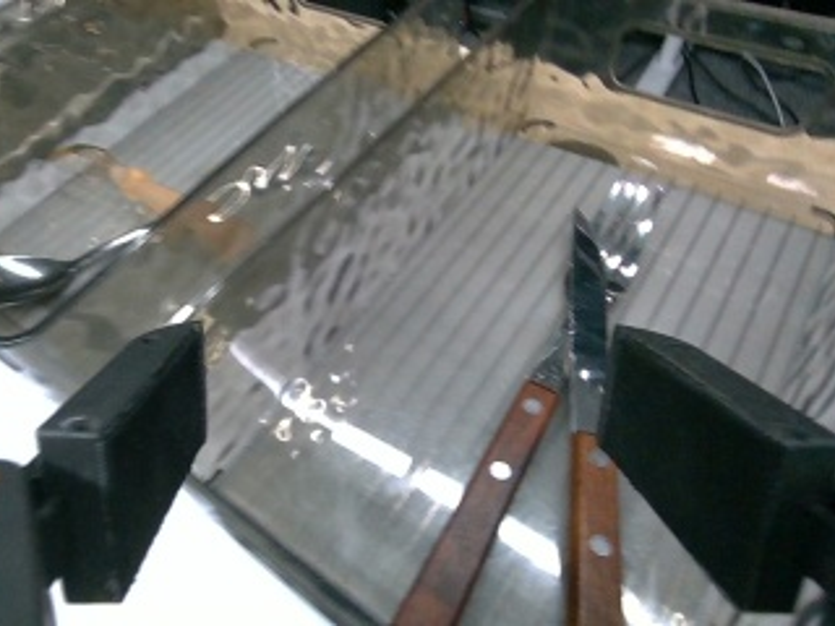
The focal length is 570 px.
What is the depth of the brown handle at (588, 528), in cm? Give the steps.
Real size: about 1.3 cm
Endpoints: (570, 528), (617, 528)
Size in the image = 617 - 570 = 47 px
Distance from the camera = focal length * real size / size in the image = 570 * 1.3 / 47 = 15.8 cm
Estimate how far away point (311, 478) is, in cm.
20.1
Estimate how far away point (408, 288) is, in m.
0.244
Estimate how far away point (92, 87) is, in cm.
31.4
